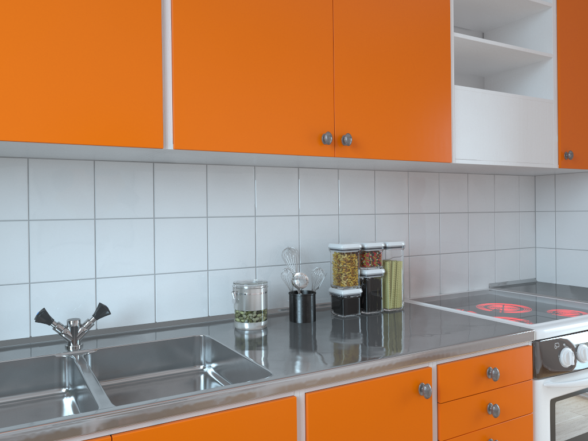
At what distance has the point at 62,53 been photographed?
48.1 inches

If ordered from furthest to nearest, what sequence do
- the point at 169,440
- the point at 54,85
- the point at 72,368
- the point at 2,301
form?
the point at 2,301 > the point at 72,368 > the point at 54,85 > the point at 169,440

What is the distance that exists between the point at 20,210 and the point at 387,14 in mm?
1322

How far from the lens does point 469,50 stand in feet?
6.73

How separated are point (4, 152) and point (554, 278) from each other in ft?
8.14

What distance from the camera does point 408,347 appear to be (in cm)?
140

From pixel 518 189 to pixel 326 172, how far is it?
1.17 meters

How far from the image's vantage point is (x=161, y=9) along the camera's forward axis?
1.35m

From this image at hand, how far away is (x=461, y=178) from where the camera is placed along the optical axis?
2.39 m

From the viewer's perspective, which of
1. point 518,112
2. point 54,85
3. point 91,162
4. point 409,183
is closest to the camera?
point 54,85

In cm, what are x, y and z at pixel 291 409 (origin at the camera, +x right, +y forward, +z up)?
(3, 117, -45)

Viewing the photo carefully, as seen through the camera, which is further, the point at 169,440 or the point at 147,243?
the point at 147,243

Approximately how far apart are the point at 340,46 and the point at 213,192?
0.65 m

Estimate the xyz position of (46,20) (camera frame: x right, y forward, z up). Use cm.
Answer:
(-55, 120, 46)

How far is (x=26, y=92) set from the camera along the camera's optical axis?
46.6 inches

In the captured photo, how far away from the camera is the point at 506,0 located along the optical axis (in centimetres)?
208

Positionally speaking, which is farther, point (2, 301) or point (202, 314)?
point (202, 314)

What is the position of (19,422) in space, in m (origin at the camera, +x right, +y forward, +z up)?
(-0.61, 1.20, -0.49)

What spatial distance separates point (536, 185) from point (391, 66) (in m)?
1.37

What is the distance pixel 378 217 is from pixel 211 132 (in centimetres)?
99

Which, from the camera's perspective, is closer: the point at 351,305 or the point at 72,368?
the point at 72,368

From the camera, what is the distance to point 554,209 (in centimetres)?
255

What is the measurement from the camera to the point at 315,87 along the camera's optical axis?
1.57 meters
